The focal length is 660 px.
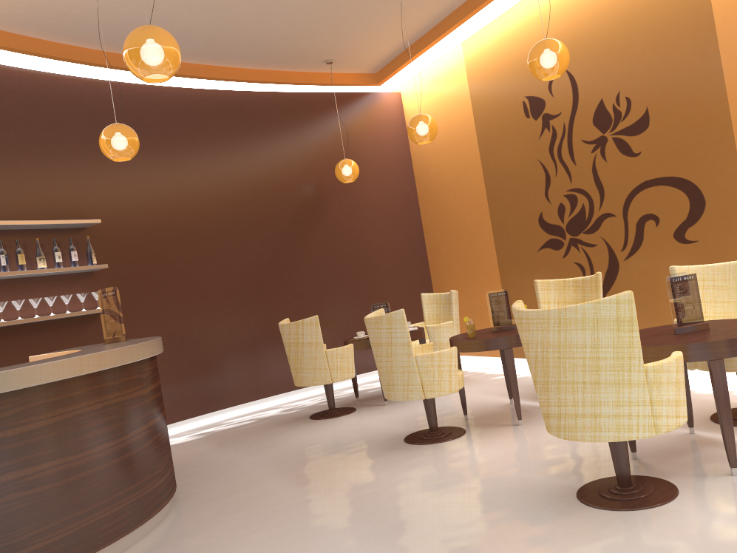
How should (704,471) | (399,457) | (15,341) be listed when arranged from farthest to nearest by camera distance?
(15,341)
(399,457)
(704,471)

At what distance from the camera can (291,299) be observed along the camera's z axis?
318 inches

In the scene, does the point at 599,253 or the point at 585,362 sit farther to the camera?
the point at 599,253

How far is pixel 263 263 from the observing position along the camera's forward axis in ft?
25.9

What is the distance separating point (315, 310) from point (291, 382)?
93 centimetres

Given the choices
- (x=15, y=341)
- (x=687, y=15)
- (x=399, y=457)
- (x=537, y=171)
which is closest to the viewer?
(x=399, y=457)

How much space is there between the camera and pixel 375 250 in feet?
28.6

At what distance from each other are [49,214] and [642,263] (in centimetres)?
555

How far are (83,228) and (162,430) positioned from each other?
10.3 feet

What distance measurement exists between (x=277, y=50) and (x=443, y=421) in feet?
14.9

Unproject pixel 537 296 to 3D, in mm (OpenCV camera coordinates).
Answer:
(1586, 190, 6135)

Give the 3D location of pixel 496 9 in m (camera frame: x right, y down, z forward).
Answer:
(1.35, -2.82, 6.90)

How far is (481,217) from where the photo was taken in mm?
7875

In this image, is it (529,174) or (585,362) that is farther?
(529,174)

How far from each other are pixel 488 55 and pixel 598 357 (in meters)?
5.28

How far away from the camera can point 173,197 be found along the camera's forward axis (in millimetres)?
7301

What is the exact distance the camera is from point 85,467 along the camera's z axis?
3.41 metres

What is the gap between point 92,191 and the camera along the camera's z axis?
6.67 metres

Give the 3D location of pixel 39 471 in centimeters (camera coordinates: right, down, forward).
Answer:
(-160, 95, 320)

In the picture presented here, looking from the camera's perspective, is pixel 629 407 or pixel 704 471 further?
pixel 704 471

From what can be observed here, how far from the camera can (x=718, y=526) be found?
8.92ft

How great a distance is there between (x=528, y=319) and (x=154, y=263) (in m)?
4.99

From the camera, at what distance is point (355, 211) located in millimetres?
8628
